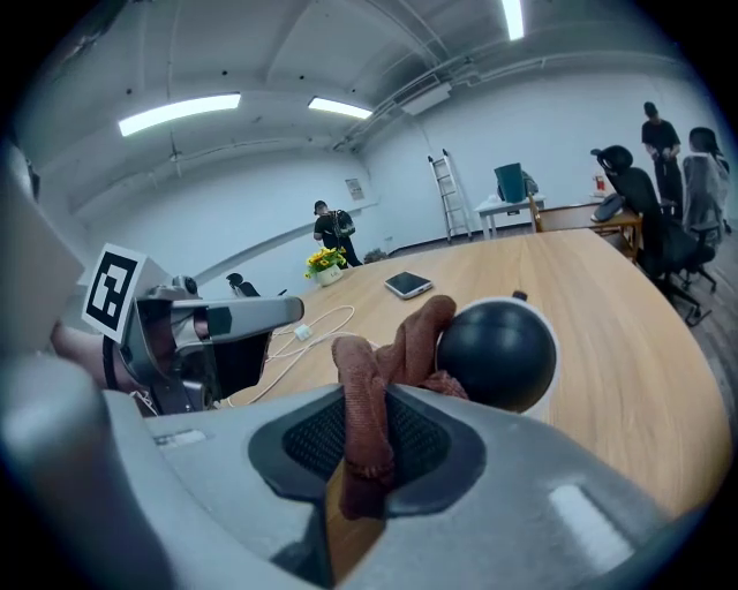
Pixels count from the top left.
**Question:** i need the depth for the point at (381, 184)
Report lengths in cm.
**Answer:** 401.5 centimetres

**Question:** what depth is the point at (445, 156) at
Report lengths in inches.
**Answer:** 108.5 inches

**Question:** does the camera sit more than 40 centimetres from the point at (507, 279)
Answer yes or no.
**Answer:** no

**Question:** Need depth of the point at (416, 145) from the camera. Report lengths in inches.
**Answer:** 119.0 inches

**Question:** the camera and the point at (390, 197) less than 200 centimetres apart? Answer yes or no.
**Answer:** no

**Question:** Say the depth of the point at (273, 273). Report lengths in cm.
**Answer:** 265.9 centimetres

